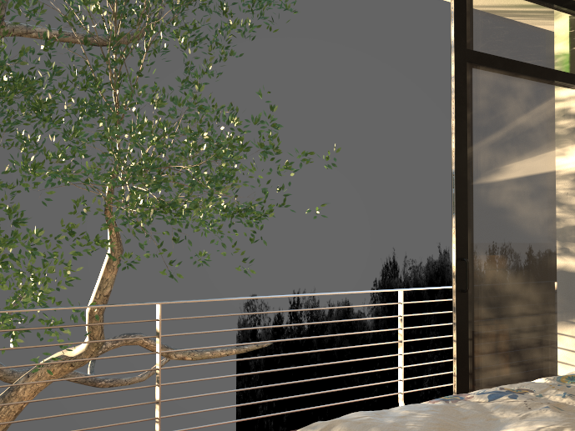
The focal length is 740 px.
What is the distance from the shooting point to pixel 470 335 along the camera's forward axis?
11.8ft

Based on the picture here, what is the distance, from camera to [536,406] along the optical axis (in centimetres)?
205

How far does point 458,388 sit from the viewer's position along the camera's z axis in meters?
3.53

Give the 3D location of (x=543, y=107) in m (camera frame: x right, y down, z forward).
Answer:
(1.41, -0.60, 3.96)

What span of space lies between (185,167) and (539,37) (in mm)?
4025

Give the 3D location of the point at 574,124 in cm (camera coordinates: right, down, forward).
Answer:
(165, -52, 411)

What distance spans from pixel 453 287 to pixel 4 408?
25.8 feet

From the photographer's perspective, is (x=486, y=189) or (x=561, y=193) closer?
(x=486, y=189)

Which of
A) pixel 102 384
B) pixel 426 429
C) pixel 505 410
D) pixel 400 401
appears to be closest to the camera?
pixel 426 429

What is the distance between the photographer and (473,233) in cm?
363

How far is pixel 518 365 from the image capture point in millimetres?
3786

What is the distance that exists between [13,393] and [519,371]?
7733mm

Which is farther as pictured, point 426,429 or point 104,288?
point 104,288

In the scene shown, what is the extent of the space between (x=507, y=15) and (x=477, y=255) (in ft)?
4.25

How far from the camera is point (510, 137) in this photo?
3801mm

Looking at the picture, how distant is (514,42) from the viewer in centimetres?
384

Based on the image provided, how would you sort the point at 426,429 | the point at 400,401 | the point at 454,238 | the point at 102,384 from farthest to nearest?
the point at 102,384 → the point at 400,401 → the point at 454,238 → the point at 426,429

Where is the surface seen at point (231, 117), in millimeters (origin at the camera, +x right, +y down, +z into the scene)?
(-526, -944, 7173)

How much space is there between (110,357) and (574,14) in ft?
10.4

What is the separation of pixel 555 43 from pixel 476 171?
1005 mm

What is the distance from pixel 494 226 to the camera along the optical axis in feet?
12.2

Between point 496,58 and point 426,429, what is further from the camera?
point 496,58

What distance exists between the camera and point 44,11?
6.72 metres
